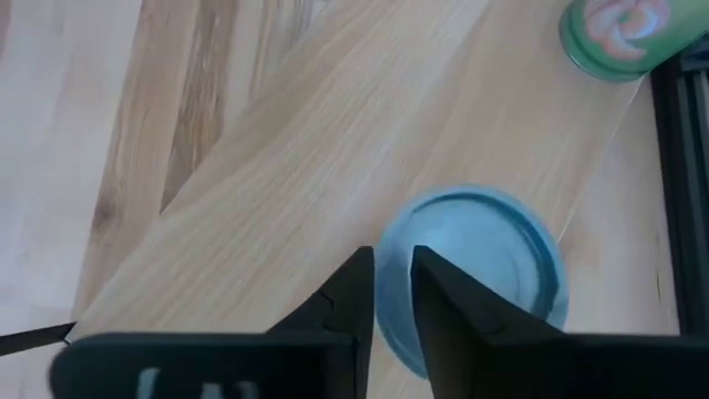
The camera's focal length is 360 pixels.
The Euclidean distance from the blue-topped can at pixel (x=486, y=261) to the point at (x=196, y=257) measures 15 cm.
The z-distance from the camera to the green can at pixel (x=613, y=31) is 20 cm.
Relative to the camera, the point at (x=433, y=325) sits at a depth of 8 cm.
